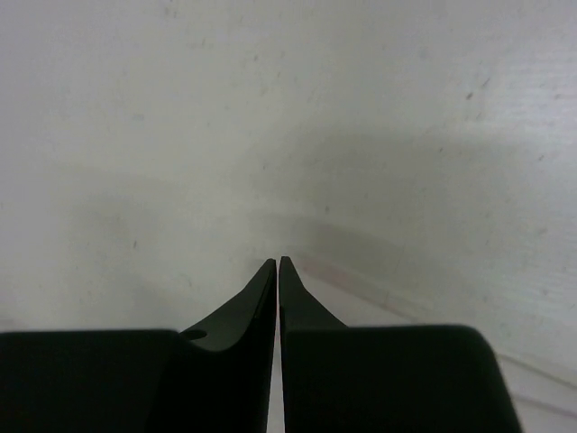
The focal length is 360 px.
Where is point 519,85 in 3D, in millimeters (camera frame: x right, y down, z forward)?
(85, -50, 130)

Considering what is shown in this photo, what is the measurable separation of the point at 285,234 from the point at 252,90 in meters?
0.077

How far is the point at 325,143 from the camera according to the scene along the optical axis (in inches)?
6.66

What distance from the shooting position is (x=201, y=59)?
0.194 meters

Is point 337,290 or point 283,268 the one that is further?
point 337,290

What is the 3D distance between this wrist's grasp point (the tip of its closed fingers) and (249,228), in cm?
5.4

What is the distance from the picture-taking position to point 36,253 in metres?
0.311

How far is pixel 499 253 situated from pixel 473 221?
0.016 metres

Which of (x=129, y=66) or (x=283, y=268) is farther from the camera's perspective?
(x=129, y=66)

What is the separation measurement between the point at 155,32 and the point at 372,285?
0.188 metres

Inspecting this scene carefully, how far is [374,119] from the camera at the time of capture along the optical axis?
0.514 feet

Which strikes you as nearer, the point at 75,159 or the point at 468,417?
the point at 468,417

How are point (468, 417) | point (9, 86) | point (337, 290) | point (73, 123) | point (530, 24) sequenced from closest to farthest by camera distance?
point (468, 417), point (530, 24), point (337, 290), point (73, 123), point (9, 86)

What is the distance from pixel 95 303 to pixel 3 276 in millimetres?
146

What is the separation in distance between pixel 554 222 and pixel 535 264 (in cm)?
1.8

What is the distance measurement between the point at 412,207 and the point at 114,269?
8.52 inches

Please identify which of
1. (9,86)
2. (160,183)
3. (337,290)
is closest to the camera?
(337,290)

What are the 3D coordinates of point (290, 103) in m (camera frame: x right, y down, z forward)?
(0.000, -0.057, 0.174)

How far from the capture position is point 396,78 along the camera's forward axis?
0.491ft

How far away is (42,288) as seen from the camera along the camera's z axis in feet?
1.037

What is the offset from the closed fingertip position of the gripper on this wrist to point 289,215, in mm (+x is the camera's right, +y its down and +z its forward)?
(5, -22, 36)

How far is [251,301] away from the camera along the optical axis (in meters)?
0.097

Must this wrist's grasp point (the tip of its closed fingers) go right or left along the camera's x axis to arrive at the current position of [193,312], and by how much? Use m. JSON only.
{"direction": "left", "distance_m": 0.058}

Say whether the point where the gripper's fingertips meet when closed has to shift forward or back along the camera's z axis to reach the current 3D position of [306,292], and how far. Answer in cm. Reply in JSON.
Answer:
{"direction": "back", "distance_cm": 4.5}

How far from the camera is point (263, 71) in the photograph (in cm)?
17.8

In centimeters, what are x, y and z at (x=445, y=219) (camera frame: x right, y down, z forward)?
(6.6, 0.0, 15.0)

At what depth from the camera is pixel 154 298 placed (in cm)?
24.6
